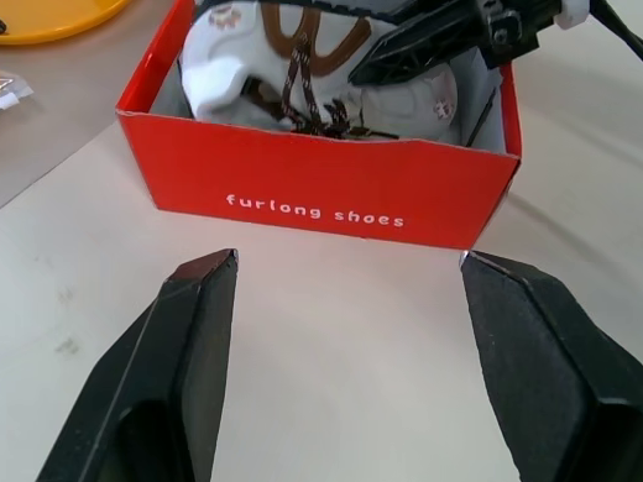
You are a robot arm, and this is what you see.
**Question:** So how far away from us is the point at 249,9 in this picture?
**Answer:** Roughly 23.9 centimeters.

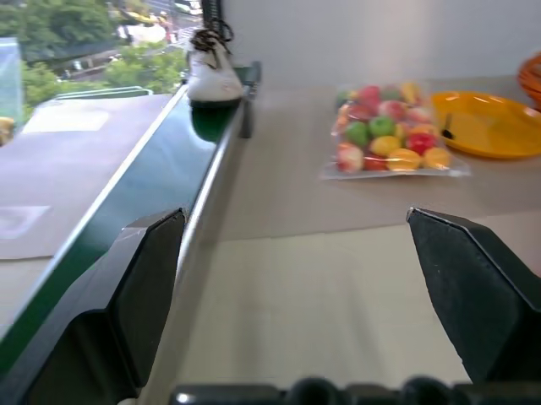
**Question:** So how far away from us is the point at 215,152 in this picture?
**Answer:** Roughly 31.4 centimeters.

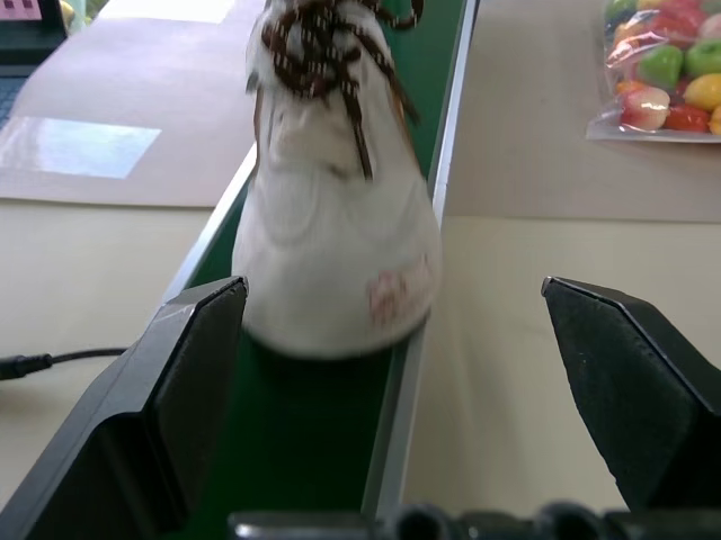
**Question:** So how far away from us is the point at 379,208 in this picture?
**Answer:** Roughly 13.4 centimeters.

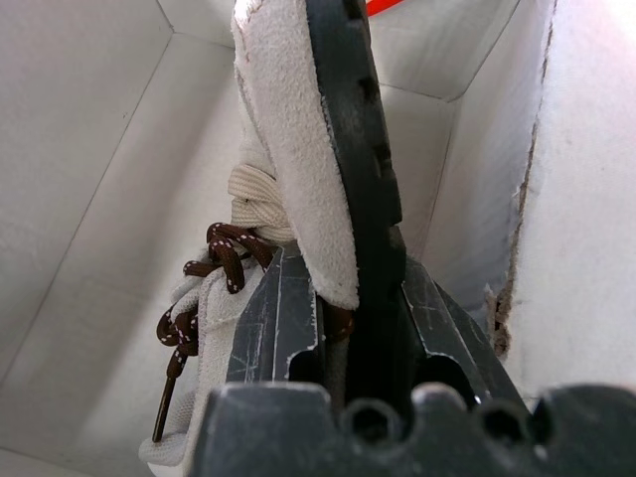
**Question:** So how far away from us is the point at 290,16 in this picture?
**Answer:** Roughly 6.5 centimeters.

